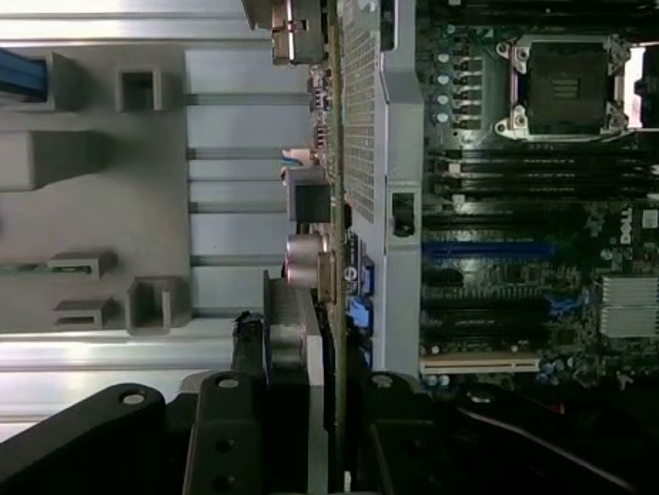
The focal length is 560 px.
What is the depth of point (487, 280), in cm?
40.7
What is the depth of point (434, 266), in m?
0.41
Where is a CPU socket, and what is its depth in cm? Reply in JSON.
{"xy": [565, 76], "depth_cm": 39.7}
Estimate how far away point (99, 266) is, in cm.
38.7
